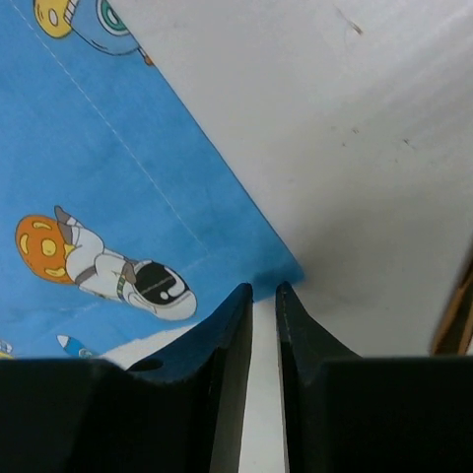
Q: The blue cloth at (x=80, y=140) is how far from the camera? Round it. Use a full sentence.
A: The blue cloth lies at roughly 6 inches from the camera.
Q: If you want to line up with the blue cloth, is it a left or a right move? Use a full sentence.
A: To grasp the blue cloth, the jaws have to slide left.
